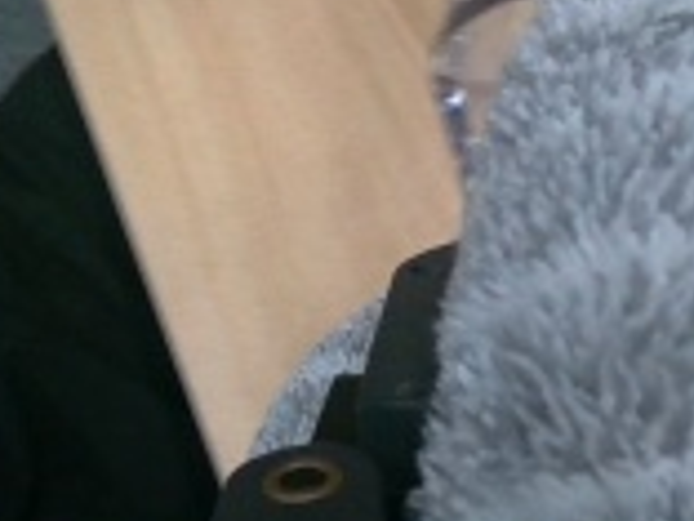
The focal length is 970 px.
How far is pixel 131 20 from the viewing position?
0.284 metres

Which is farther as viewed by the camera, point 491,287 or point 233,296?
point 233,296

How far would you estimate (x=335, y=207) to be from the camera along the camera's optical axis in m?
0.247

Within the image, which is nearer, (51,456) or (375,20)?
(375,20)

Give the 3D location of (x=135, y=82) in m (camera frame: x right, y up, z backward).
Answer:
(-0.055, 0.048, -0.276)

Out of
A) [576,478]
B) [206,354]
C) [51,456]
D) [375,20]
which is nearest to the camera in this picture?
[576,478]

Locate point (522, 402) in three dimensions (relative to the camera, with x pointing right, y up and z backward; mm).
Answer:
(13, -11, -70)

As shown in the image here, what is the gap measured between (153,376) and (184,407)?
0.015m

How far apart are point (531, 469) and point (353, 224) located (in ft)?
0.581

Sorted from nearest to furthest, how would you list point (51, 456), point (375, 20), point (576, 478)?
point (576, 478) < point (375, 20) < point (51, 456)

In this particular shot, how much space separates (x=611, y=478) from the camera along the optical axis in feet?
0.213

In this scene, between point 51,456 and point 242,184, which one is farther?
point 51,456

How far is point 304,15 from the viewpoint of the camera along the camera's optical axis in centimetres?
27.2

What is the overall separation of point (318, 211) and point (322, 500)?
177 mm

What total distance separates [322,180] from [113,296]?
0.410 feet

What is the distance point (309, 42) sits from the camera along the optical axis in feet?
0.879

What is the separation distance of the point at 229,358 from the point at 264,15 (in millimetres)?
98

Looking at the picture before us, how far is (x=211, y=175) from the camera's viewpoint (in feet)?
0.848

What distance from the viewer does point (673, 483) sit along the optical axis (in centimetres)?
6.2

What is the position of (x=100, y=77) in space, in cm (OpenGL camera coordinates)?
(-6.5, 5.0, -27.9)

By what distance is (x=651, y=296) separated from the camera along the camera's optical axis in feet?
0.218

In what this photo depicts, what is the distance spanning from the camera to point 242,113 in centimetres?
26.4
